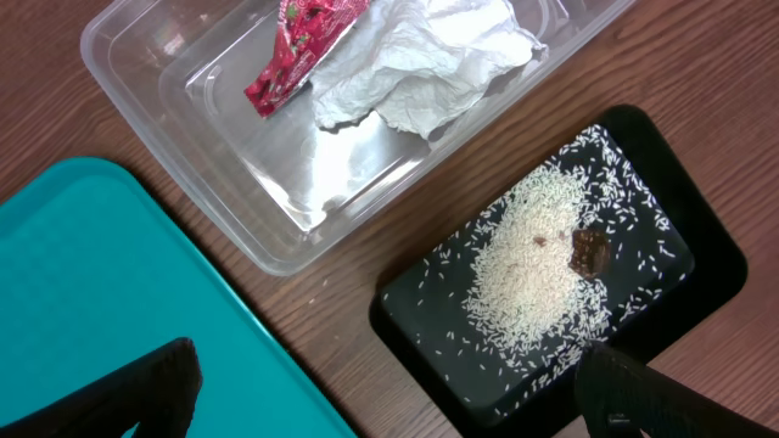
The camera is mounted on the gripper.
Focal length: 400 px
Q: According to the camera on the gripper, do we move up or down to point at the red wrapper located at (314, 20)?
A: Up
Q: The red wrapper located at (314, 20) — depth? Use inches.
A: 11.2 inches
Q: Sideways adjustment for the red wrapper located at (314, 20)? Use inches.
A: 2.1 inches left
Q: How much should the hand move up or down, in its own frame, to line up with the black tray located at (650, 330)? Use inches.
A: 6.4 inches down
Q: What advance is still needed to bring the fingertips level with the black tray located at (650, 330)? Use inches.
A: 8.0 inches
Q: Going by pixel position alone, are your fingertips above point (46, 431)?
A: Yes
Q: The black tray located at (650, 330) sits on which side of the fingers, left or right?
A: Right
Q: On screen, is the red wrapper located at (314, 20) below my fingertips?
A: No
